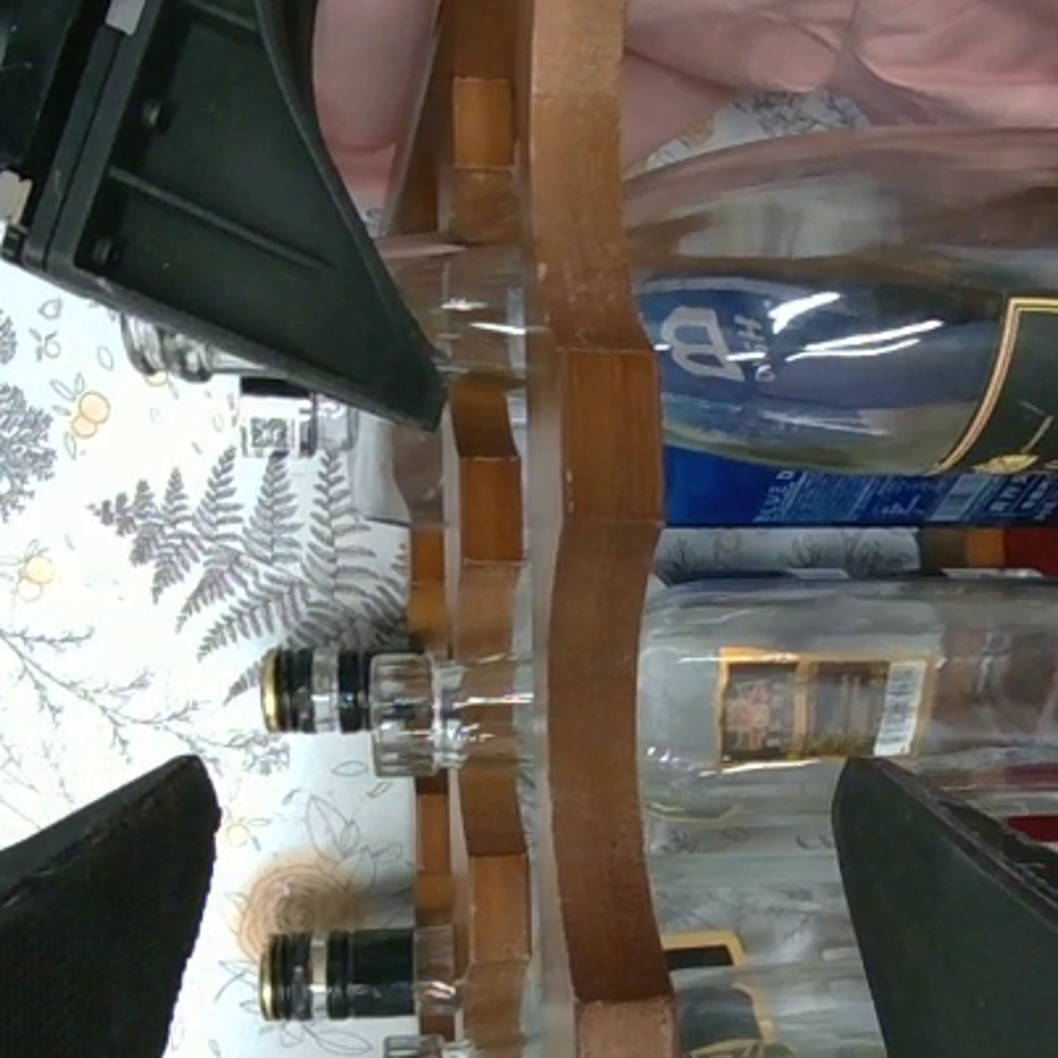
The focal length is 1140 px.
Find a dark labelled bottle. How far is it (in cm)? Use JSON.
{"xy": [938, 298], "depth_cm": 25.4}
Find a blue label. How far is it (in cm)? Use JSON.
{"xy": [914, 503], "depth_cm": 39.3}
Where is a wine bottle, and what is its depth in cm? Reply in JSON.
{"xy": [1022, 648], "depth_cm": 30.3}
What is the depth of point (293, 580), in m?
0.414
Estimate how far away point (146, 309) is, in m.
0.240
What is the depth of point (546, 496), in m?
0.180
